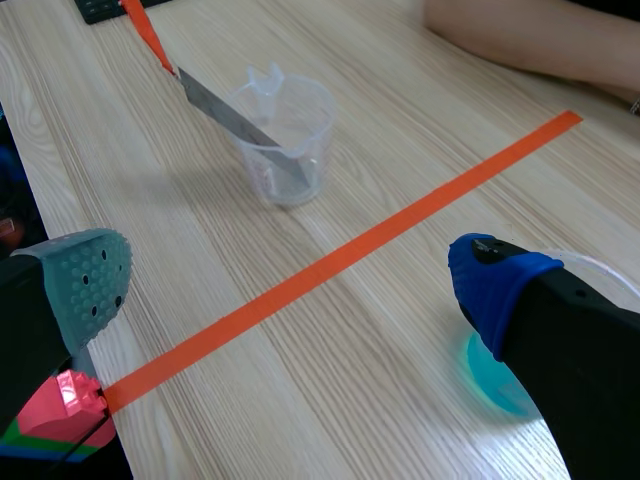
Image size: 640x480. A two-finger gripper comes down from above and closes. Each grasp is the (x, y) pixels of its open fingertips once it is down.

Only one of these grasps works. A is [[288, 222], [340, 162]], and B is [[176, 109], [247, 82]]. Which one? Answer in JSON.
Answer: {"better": "B", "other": "slips"}

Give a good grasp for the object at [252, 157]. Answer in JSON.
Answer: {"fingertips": [[191, 129], [257, 68]]}

